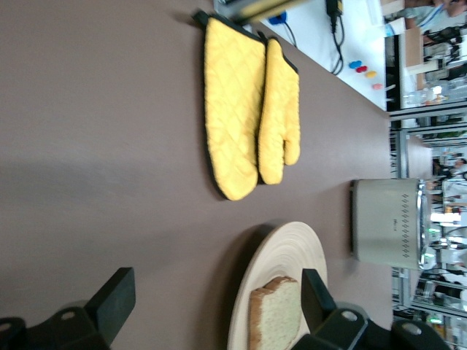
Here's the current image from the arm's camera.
What forward distance along the tool axis separates the fingertips from the plate located at column 289, row 255?
Options: 14.6 centimetres | 30.6 centimetres
30.6 centimetres
hmm, the plate located at column 289, row 255... left of my hand or right?
Options: right | left
right
